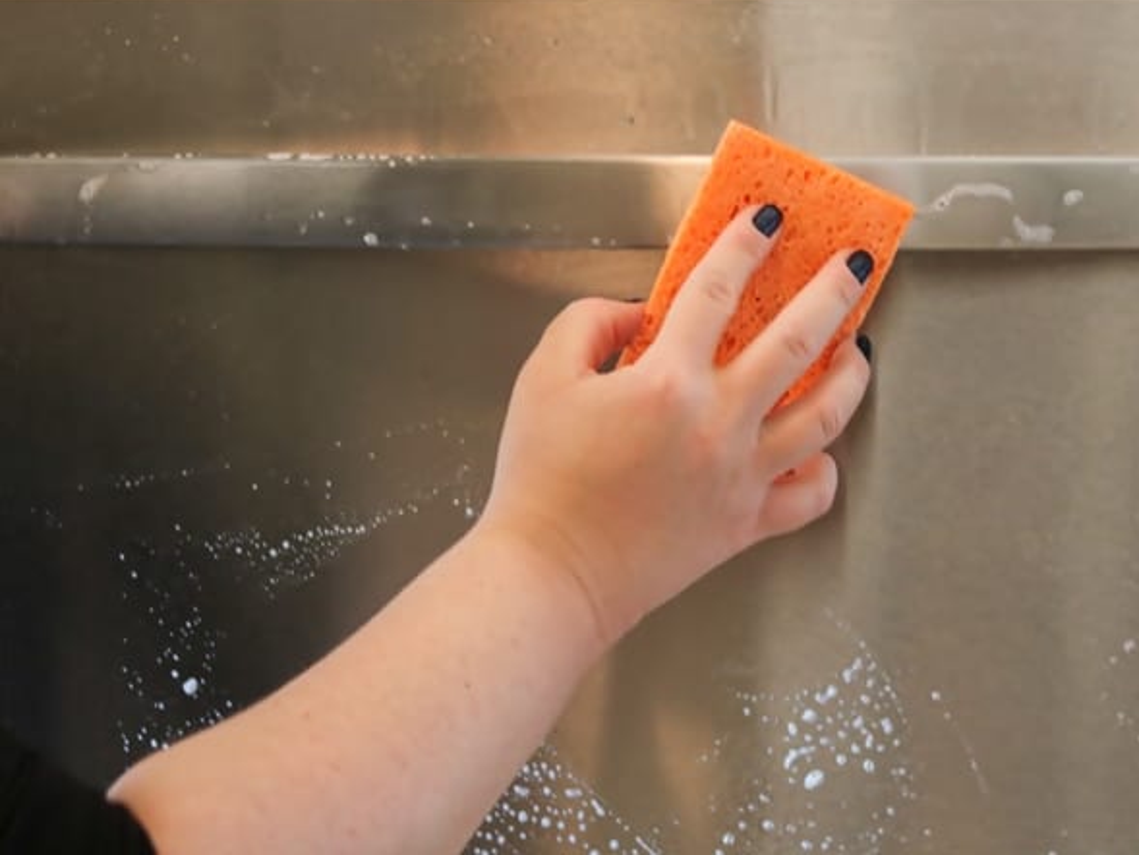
Quick one: is the orange sponge under 20 cm wide? Answer: yes
From where this photo was taken, how far away is the orange sponge? Answer in cm. Tell me briefly. Answer: The orange sponge sits about 71 cm away.
